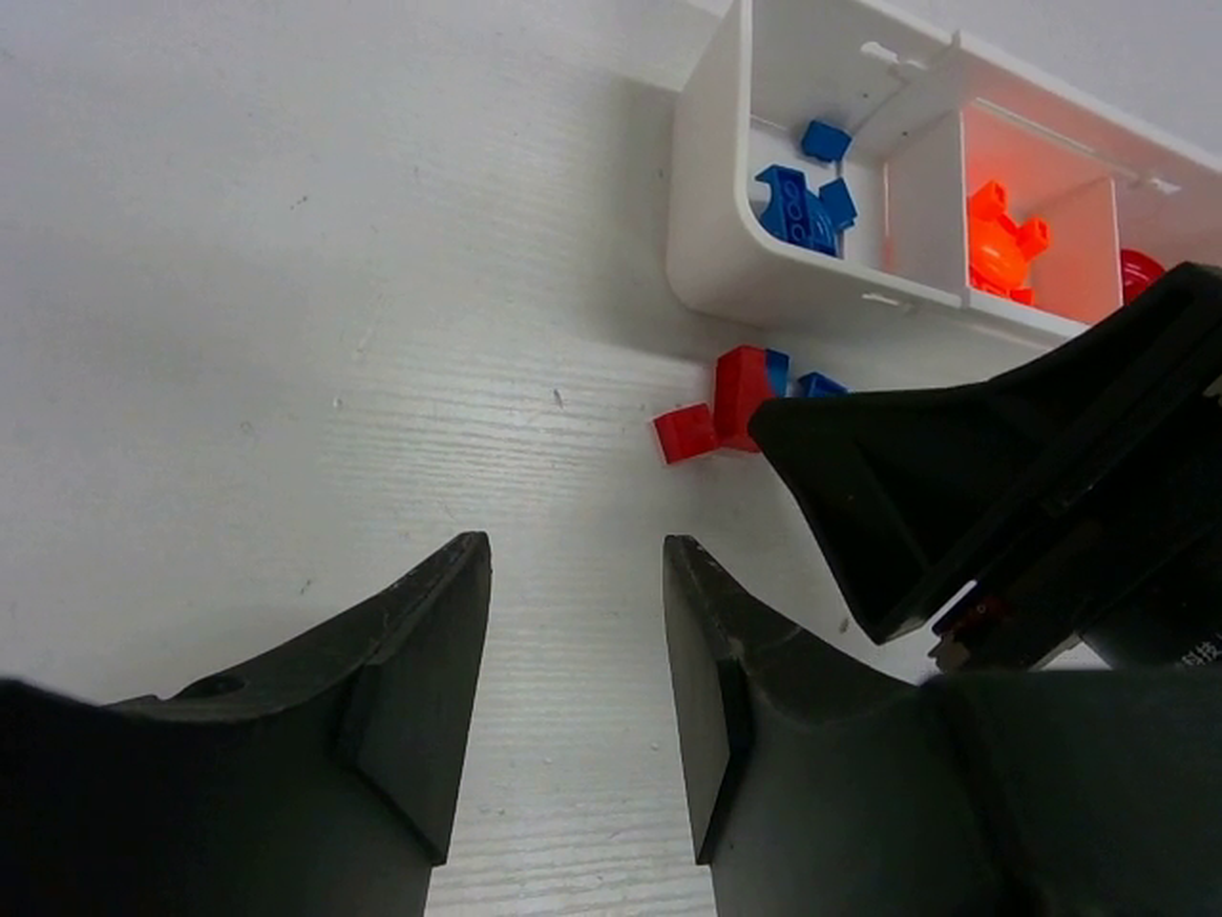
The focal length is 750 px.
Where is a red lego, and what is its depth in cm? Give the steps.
Location: (684, 430)
Endpoints: (661, 441), (714, 424)
Size in the image = sqrt((714 - 661)^2 + (441 - 424)^2) = 56 px
True size ≈ 1.8 cm
Depth = focal length * true size / size in the image = 750 * 1.8 / 56 = 24.1 cm
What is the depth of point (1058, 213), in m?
0.315
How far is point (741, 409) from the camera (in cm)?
24.4
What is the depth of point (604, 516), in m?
0.233
